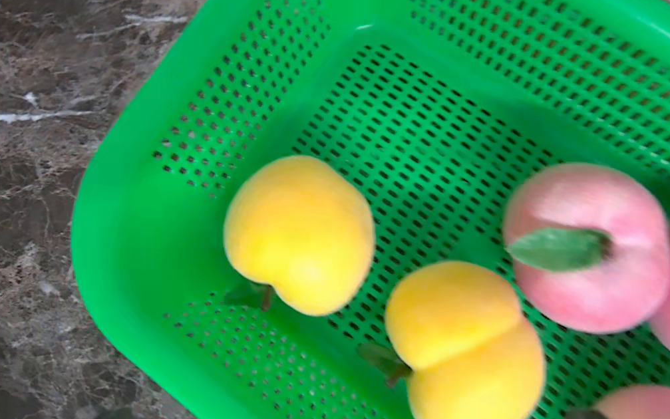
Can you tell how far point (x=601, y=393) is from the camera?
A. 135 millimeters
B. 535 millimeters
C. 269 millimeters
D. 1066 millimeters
C. 269 millimeters
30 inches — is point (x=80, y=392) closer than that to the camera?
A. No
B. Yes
B. Yes
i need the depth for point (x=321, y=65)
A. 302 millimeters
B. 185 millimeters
A. 302 millimeters
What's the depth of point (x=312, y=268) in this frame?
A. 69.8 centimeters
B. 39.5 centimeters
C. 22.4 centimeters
C. 22.4 centimeters
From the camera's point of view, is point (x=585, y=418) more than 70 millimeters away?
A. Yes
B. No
A. Yes
